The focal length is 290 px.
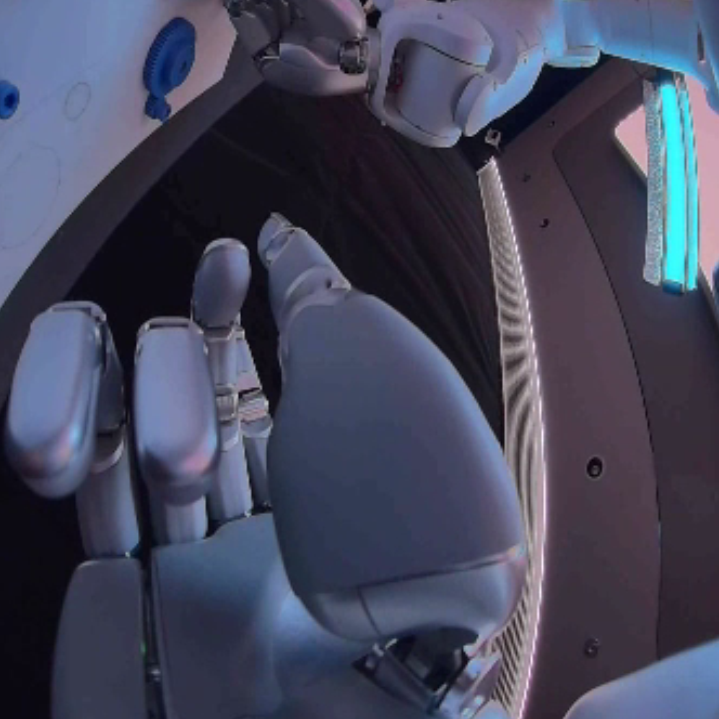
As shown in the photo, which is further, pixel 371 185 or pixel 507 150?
pixel 507 150

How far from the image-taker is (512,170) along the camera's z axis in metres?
2.50

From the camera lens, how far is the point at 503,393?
5.192 feet

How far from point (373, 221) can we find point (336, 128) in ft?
1.26

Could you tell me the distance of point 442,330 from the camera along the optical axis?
125.6 centimetres

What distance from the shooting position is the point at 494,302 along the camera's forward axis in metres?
1.90

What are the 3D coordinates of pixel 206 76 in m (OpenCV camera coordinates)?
(-0.175, -0.282, 0.258)

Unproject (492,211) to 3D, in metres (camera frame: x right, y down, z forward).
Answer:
(1.224, -1.024, 2.386)

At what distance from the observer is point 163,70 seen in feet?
0.51

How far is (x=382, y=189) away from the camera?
1.20m

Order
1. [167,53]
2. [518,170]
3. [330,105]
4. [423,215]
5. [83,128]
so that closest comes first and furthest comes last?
[83,128]
[167,53]
[330,105]
[423,215]
[518,170]

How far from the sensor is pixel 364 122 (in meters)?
1.30

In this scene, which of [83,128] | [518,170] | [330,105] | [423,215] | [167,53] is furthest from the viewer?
[518,170]

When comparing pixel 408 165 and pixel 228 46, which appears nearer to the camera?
pixel 228 46

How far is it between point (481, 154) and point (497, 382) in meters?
2.18

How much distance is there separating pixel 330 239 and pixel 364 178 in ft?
1.35

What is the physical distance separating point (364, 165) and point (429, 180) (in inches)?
27.24

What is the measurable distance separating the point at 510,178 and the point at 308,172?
2462 mm

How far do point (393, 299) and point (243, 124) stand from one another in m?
0.68

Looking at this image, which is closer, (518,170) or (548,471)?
(548,471)

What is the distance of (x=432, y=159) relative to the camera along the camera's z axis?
6.090 feet

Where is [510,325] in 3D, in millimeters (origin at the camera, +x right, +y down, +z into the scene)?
(967, -159, 1769)

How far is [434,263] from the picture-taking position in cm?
136.8
